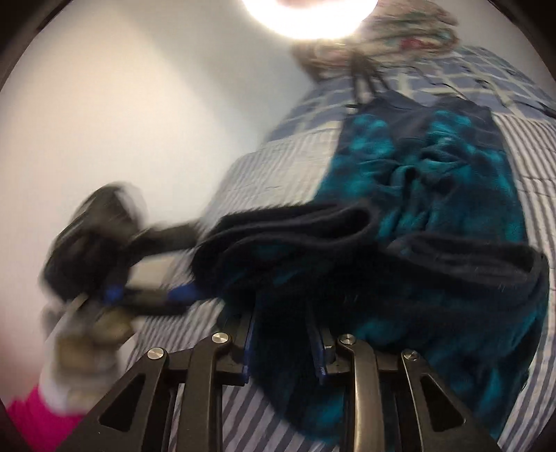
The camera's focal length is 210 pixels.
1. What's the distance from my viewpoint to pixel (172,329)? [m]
0.339 m
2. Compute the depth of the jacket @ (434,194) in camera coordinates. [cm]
15.1 cm
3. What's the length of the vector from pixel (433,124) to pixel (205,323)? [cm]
43.5 cm
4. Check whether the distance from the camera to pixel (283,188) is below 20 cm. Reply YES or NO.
NO
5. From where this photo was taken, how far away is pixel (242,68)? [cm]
56.7 cm
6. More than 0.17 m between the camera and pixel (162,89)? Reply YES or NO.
YES
